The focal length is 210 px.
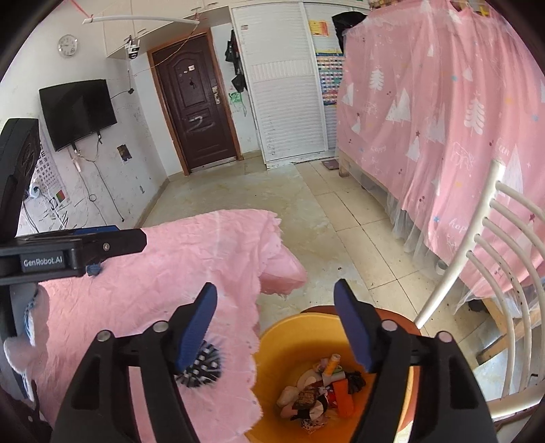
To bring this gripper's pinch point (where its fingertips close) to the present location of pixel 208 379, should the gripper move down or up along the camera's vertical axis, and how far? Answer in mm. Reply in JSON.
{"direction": "down", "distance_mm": 83}

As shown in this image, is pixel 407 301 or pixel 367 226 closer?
pixel 407 301

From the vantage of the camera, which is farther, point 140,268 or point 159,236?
point 159,236

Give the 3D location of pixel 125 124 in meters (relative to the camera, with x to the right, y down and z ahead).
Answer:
(-1.702, -1.241, 1.723)

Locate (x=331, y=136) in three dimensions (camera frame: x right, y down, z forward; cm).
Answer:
(70.2, -115.5, 227.0)

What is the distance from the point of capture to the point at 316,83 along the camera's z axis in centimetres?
184.4

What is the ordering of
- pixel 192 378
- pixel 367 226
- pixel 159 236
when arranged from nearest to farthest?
pixel 192 378
pixel 159 236
pixel 367 226

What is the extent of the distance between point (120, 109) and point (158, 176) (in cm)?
112.6

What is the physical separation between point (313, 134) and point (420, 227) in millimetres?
1746

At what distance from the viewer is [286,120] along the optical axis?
6.853ft

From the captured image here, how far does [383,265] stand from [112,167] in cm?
239.2

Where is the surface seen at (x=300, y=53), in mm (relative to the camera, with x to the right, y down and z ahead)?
(292, -1901, 1602)

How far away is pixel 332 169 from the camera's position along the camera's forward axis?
211.2 cm

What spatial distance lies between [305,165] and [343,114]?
85.7 centimetres

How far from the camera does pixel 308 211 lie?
5.290 feet

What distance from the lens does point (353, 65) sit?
1.17m

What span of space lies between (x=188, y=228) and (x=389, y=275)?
108.7cm

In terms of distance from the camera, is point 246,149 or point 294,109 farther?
point 246,149

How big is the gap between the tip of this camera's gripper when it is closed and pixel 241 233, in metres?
0.18

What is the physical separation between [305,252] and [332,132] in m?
1.71

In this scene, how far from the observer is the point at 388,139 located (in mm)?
1098

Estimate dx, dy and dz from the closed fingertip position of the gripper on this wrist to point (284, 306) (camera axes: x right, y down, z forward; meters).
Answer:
(0.060, 0.347, 0.897)

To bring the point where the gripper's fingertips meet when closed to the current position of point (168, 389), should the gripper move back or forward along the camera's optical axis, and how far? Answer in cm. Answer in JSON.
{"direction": "back", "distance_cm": 8.6}

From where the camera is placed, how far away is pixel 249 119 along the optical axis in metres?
2.52

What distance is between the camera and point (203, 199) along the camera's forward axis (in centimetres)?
212.1

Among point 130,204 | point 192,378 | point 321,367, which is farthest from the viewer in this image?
point 130,204

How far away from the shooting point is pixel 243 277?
25.3cm
